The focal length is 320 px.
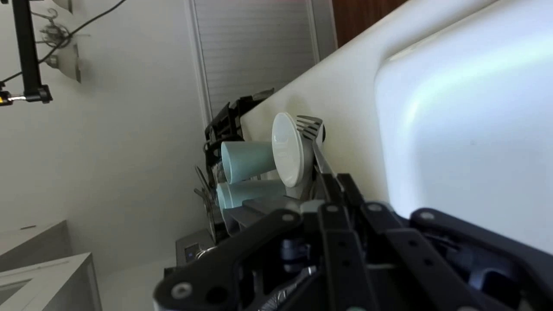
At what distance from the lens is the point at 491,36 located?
0.230 meters

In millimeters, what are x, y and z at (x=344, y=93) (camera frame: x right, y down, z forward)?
(89, -88, 431)

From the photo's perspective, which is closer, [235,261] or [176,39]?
[235,261]

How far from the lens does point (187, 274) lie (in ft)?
0.299

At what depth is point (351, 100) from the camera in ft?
1.366

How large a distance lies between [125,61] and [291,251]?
192.9cm

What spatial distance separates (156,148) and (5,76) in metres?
0.768

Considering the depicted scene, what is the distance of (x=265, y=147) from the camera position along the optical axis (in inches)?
25.57

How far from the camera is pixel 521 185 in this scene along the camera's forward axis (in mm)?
313

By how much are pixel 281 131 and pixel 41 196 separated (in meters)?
1.581

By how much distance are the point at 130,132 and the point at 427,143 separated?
1.732 metres

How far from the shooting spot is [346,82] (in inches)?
16.53

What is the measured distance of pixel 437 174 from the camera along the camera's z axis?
32.8 cm

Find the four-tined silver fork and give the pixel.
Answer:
(319, 151)

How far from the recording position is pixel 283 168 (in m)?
0.598

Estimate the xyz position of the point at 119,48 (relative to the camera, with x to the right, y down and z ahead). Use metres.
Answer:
(-0.876, -0.604, 1.746)

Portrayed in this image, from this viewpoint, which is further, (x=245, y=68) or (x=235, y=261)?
(x=245, y=68)
